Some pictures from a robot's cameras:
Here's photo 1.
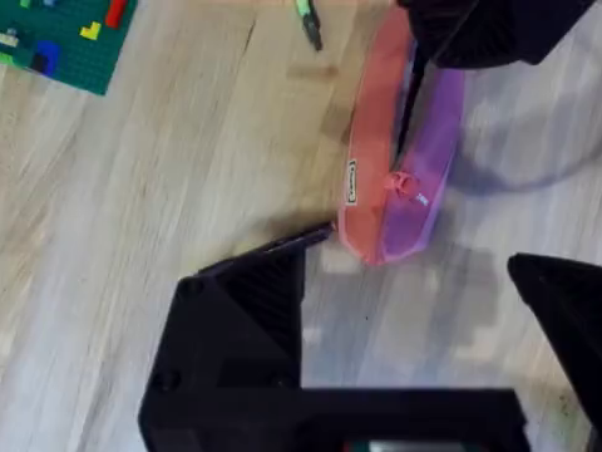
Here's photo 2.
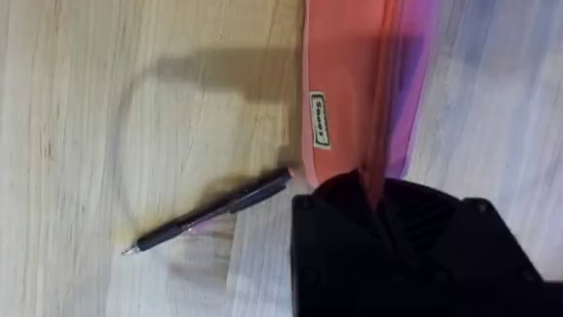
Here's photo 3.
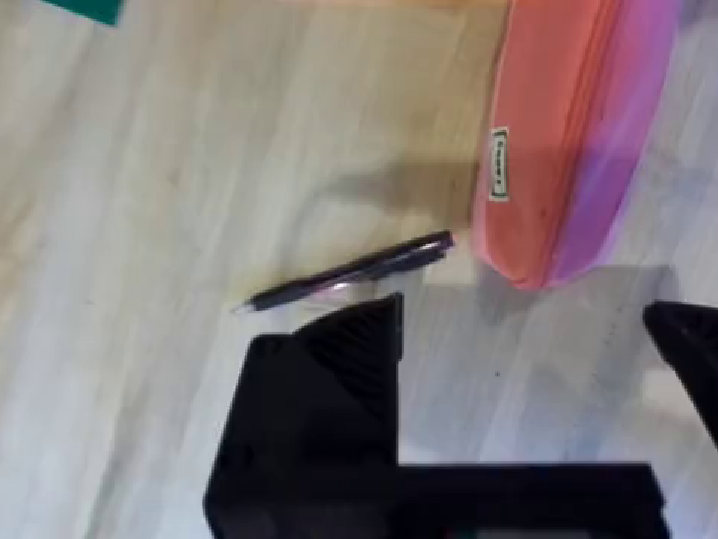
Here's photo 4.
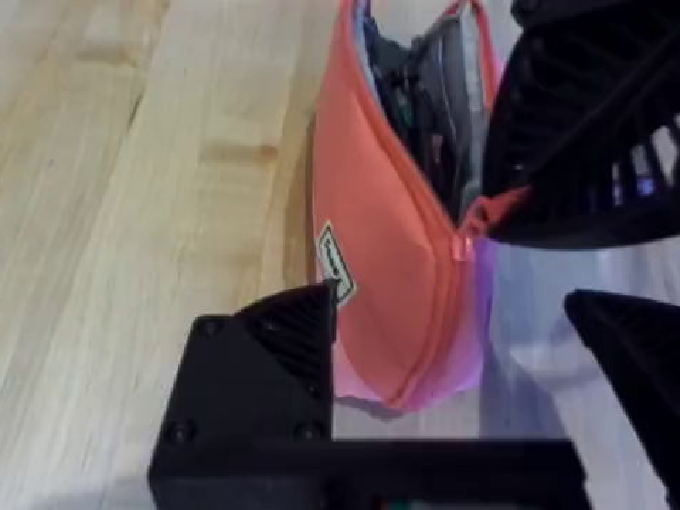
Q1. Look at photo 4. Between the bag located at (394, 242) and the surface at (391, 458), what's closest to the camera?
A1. the surface at (391, 458)

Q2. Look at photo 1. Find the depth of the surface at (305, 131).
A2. roughly 421mm

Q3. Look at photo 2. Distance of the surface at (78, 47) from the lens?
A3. roughly 258mm

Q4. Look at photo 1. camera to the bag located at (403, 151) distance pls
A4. roughly 320mm

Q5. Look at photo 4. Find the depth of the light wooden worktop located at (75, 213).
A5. roughly 283mm

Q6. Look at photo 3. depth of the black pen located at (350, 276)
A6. roughly 331mm

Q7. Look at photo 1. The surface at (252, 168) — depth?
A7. roughly 424mm

